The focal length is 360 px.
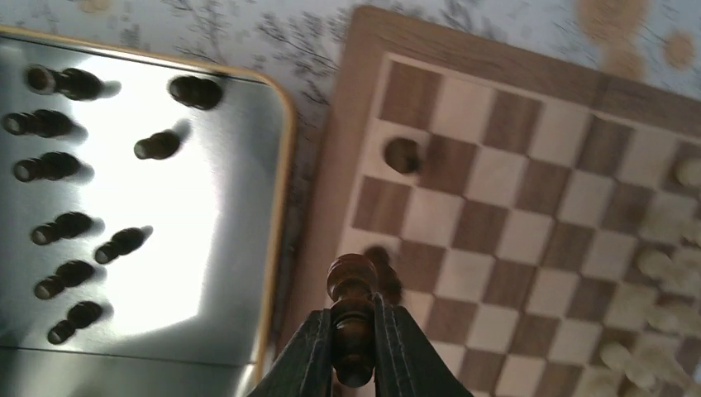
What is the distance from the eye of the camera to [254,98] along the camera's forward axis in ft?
0.660

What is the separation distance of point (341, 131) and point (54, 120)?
151 mm

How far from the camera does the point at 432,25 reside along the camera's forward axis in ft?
0.593

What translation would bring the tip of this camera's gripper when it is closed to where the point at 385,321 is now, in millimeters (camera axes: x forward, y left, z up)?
(-13, -6, 6)

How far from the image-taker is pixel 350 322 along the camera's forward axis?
0.088m

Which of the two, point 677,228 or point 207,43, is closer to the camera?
point 207,43

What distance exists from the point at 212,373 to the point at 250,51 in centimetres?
20.4

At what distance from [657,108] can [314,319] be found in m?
0.233

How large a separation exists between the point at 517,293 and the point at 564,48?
0.499 feet

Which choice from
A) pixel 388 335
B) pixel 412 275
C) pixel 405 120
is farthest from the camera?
pixel 412 275

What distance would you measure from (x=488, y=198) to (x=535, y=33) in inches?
4.10

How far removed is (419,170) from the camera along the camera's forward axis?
19.6 centimetres

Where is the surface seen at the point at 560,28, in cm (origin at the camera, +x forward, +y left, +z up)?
(21.1, -12.5, 10.4)

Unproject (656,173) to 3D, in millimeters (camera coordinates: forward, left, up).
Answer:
(210, -182, 17)

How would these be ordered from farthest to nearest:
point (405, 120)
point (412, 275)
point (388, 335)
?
point (412, 275)
point (405, 120)
point (388, 335)

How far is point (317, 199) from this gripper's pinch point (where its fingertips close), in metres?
0.108

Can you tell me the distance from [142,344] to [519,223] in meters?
0.246

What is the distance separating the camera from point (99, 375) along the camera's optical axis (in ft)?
0.745

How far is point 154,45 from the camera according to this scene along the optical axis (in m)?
0.193

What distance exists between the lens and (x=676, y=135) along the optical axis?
0.675 ft

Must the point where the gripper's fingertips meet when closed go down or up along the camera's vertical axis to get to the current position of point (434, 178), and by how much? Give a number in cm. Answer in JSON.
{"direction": "up", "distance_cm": 4.7}

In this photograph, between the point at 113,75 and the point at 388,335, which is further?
the point at 113,75

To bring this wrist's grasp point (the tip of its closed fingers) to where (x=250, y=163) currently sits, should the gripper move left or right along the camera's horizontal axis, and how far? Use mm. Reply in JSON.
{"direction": "left", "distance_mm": 62}

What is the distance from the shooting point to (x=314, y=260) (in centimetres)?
20.3

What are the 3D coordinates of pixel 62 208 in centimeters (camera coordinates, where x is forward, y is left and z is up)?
(20.3, 16.8, -0.4)

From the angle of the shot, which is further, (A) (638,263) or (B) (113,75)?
(A) (638,263)

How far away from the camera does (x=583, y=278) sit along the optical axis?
0.221 metres
